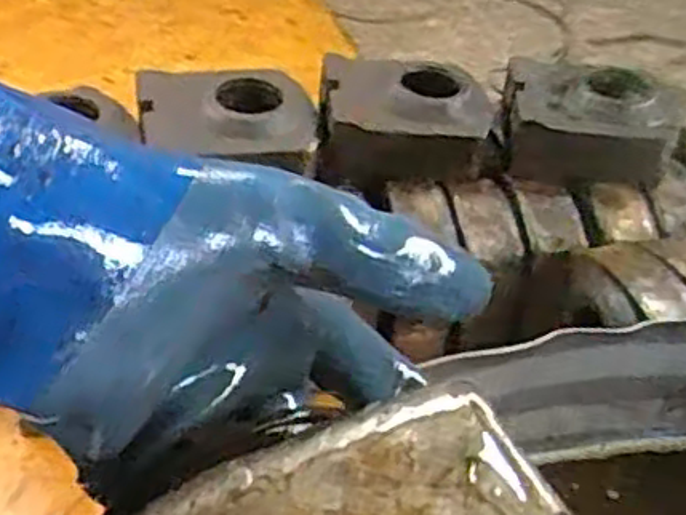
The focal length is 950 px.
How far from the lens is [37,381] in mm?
254

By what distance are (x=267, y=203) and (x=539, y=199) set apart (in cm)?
82.7

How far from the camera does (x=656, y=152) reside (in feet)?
3.329

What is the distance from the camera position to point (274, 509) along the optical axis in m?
0.240

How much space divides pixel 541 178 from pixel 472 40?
91.7 centimetres

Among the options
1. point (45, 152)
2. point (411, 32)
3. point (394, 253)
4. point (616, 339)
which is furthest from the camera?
point (411, 32)

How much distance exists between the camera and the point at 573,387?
497mm

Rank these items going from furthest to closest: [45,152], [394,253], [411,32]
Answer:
[411,32], [394,253], [45,152]

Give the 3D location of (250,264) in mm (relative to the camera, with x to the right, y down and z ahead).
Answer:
(-25, 2, 257)

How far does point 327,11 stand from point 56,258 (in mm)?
1761

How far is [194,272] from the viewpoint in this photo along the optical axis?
25.3cm

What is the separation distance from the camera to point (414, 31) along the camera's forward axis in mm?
1920

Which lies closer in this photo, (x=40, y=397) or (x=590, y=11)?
(x=40, y=397)

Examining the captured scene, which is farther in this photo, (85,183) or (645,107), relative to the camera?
(645,107)

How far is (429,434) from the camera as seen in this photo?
0.261 meters

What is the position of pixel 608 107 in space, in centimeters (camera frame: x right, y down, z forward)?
(29.7, -16.7, 105.4)

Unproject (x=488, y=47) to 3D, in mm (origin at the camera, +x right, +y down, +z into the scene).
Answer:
(290, -419, 1883)

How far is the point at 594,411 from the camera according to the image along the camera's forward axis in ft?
1.672

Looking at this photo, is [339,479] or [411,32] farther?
[411,32]

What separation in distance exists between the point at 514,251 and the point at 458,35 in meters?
1.033

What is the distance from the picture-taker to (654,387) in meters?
0.506

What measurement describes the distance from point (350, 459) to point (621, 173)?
852 mm

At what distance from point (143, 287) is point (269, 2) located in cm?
183.0
